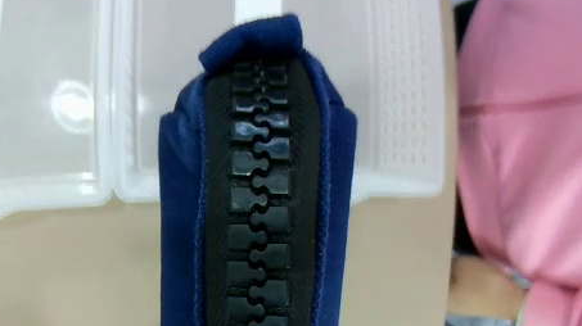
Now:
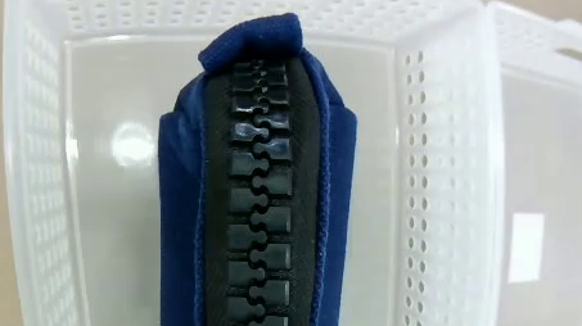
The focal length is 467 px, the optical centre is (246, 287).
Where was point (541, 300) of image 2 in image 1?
hidden
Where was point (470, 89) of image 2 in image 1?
out of view
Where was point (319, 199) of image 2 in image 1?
on the gripper
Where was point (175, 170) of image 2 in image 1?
on the gripper
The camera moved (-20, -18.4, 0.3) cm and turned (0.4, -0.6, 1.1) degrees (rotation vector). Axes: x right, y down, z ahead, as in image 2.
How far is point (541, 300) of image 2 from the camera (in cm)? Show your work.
In image 1: hidden, so can't triangulate
Depth by eye ≈ 31.9 cm
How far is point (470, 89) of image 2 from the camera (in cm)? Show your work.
In image 1: out of view, so can't triangulate
Depth by eye ≈ 20.0 cm
